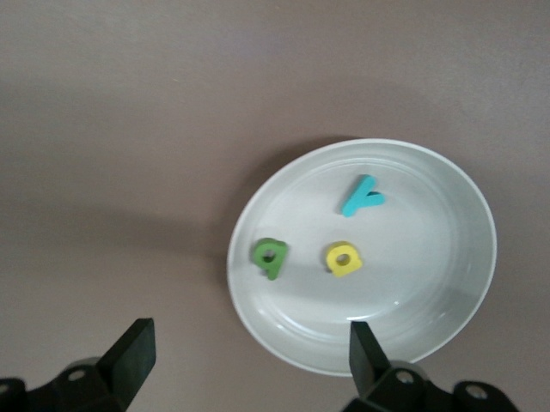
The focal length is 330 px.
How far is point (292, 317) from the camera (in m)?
0.28
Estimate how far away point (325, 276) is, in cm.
27.0
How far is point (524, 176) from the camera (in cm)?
24.9
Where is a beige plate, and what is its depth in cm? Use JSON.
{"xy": [447, 283], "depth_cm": 26.5}
